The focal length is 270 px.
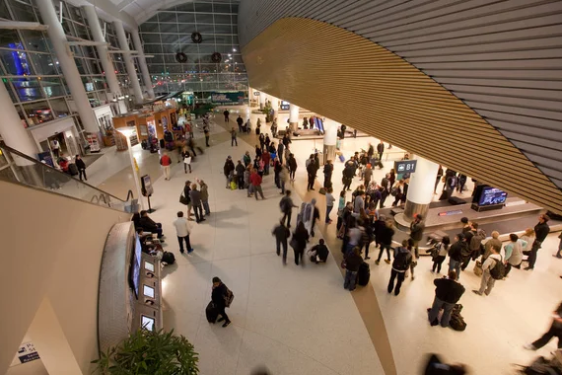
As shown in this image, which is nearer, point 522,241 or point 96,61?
point 522,241

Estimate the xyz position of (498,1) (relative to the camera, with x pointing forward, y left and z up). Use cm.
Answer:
(341, -279, 238)

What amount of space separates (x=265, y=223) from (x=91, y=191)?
4842mm

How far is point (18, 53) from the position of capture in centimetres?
1262

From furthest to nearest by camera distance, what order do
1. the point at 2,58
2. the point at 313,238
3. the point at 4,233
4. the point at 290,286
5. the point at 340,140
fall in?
the point at 340,140
the point at 2,58
the point at 313,238
the point at 290,286
the point at 4,233

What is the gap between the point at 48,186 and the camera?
3.33m

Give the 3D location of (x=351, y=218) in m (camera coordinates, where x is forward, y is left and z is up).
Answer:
(6.74, -1.76, -0.77)

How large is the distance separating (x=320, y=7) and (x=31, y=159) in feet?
27.1

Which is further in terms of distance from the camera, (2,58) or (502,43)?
(2,58)

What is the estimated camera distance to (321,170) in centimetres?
1349

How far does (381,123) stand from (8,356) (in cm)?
747

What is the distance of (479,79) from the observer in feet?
12.8

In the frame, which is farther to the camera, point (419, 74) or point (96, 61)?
point (96, 61)

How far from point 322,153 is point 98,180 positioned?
11228mm

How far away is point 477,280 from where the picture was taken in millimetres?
6153

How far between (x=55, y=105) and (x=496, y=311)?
20.3 metres

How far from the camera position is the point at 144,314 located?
4.71 m

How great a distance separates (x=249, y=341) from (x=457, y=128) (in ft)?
17.0

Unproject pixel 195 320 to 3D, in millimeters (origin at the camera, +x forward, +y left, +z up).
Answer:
(5187, 1623, -2526)

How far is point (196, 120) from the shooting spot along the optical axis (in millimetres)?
26421

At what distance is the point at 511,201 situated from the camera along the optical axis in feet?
31.3

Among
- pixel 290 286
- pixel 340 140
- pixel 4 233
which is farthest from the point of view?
pixel 340 140

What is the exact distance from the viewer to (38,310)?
2.97 m
